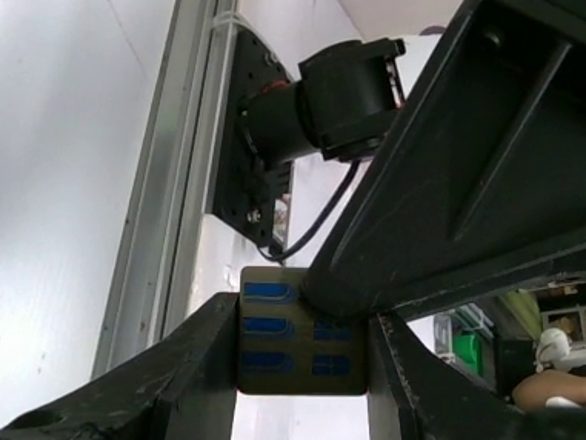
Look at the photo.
[request] Compare pixel column 200, row 280 with pixel column 168, row 366: which one is closer to the camera?
[reply] pixel column 168, row 366
[request] What's the distance to pixel column 428, row 396 from the camera position?
[reply] 8.3 cm
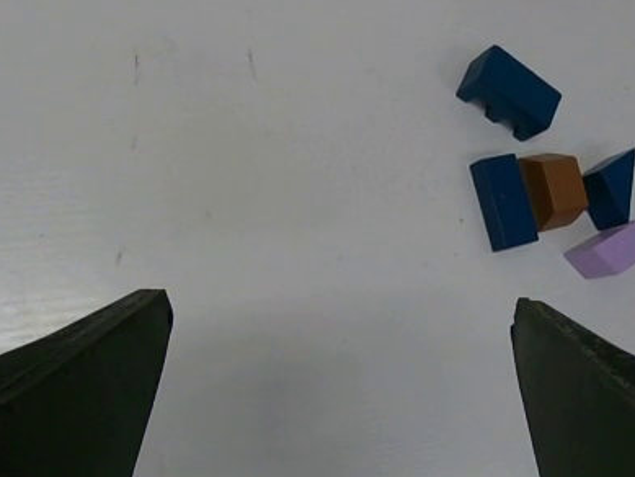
[request] Compare pixel column 381, row 35 with pixel column 61, row 4: which one is closer to the camera?
[reply] pixel column 61, row 4
[request] What's the distance to pixel column 234, row 136 from the camera position?
[reply] 36.4 cm
